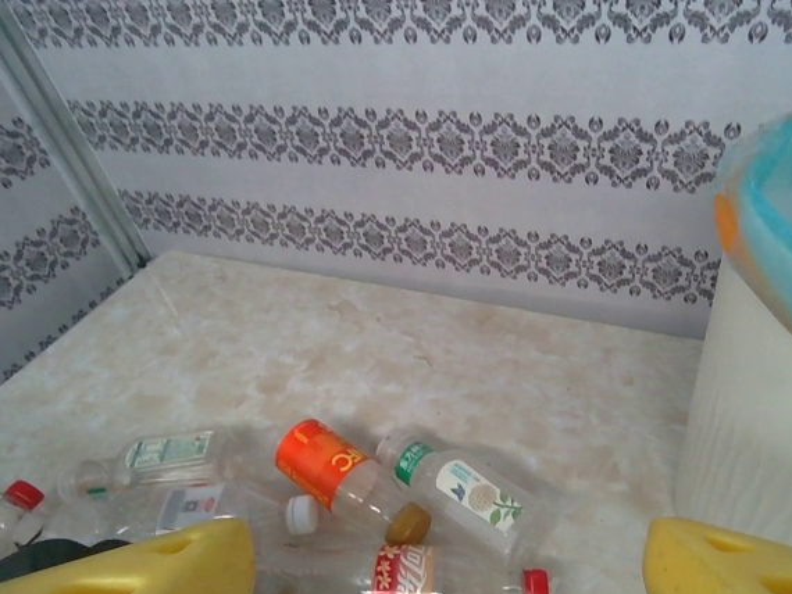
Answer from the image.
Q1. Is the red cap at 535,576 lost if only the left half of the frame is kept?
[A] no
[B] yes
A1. [B]

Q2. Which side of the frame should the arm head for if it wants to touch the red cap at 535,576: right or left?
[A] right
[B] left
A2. [A]

